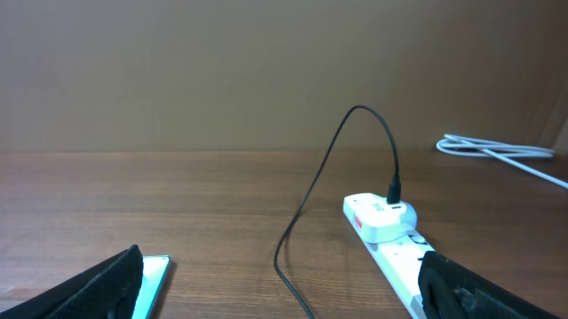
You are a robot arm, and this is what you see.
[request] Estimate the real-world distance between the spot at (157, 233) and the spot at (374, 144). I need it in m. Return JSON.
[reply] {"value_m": 0.459}
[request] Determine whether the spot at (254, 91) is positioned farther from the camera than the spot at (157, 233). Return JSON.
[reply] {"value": true}
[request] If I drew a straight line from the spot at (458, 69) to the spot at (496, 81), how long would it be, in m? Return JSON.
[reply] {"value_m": 0.081}
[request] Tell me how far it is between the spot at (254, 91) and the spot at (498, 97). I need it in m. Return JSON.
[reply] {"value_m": 0.487}
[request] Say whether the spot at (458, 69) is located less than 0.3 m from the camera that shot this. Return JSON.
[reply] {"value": false}
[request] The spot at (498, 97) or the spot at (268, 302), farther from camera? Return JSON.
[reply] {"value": "spot at (498, 97)"}
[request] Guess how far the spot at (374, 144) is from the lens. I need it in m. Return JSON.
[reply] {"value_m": 0.625}
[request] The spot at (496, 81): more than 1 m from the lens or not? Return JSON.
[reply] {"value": false}
